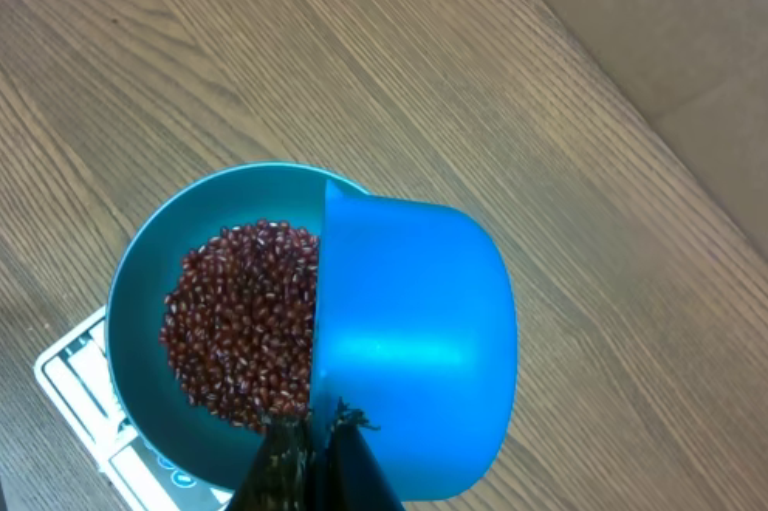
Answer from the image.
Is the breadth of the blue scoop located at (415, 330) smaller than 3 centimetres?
no
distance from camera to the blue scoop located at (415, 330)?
Close to 9.7 centimetres.
